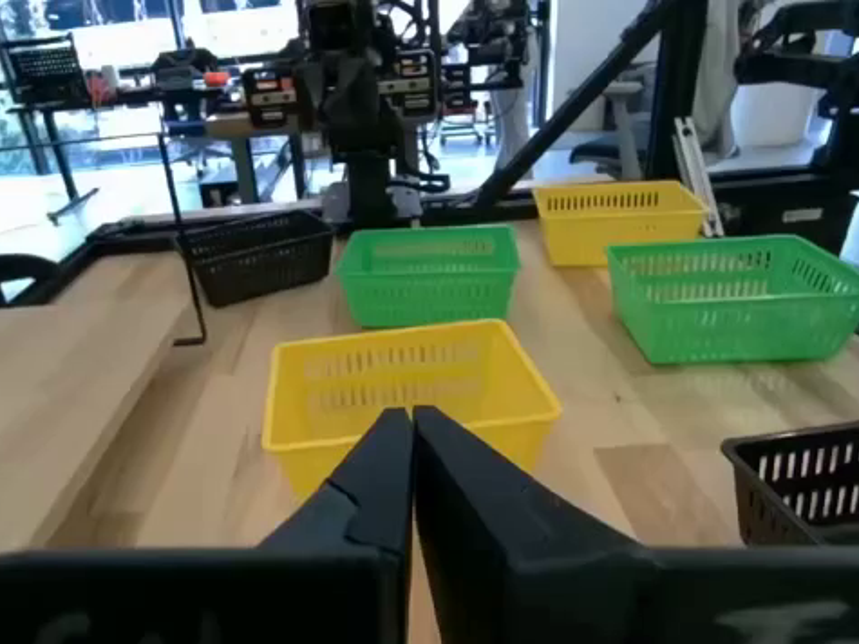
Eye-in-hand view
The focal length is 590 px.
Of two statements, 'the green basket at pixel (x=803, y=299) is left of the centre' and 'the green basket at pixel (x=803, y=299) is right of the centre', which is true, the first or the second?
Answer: The second.
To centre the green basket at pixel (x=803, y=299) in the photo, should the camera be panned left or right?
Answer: Right.
